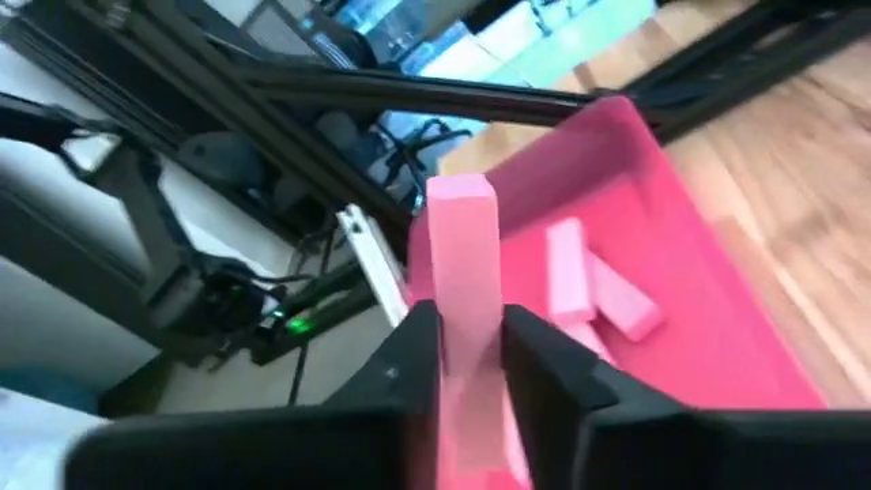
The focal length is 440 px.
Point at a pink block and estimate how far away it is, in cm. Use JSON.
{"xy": [630, 311], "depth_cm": 25.7}
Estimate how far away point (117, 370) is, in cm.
313.1
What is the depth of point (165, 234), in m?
0.47
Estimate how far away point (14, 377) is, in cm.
275.7
